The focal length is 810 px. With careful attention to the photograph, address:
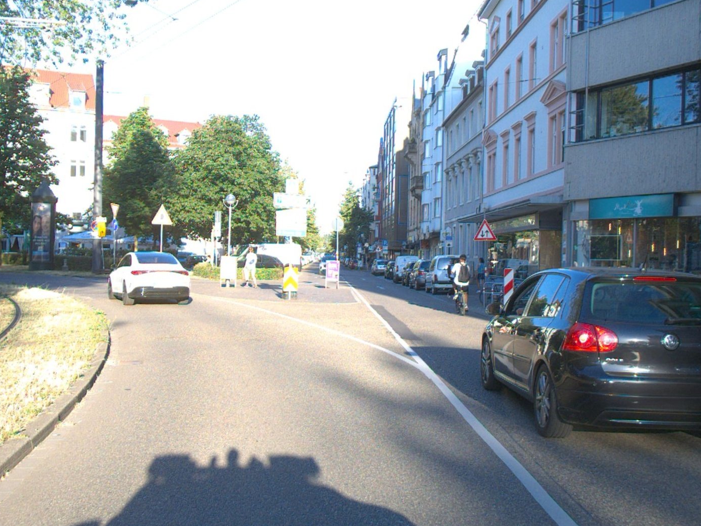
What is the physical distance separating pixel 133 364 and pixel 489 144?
37.9m

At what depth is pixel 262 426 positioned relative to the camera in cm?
741

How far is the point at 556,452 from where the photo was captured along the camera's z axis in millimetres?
6701

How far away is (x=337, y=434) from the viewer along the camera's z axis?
7.07 meters

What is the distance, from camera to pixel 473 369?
11.7 meters

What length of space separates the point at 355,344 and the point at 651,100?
60.7 ft

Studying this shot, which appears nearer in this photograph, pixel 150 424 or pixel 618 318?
pixel 618 318

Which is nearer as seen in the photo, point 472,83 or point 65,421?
point 65,421

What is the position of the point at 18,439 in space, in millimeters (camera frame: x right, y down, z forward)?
(-2602, 1320, 6290)

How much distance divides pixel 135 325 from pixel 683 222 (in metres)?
22.3

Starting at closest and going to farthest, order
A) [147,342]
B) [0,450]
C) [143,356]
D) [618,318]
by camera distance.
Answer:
[0,450], [618,318], [143,356], [147,342]

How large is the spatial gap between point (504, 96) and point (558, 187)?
1210 cm

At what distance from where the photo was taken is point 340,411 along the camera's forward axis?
8167 millimetres

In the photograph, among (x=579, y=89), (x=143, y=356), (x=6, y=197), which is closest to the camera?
(x=143, y=356)

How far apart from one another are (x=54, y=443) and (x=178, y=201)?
1713 inches

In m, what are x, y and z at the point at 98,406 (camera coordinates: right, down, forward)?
(-2.57, 1.40, 8.23)

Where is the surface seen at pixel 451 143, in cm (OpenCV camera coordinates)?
(763, -860, 6186)

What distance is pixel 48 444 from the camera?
21.7ft

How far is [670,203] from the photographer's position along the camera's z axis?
26.9 m

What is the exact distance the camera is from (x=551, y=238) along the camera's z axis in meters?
36.2

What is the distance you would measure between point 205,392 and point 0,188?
4559cm

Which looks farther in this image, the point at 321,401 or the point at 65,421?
the point at 321,401

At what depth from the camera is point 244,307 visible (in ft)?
76.9
